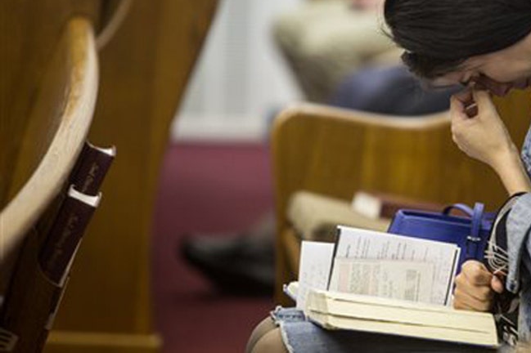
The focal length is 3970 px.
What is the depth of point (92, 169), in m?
4.641
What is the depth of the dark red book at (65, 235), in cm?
458.5
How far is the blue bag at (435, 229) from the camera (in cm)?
488.7
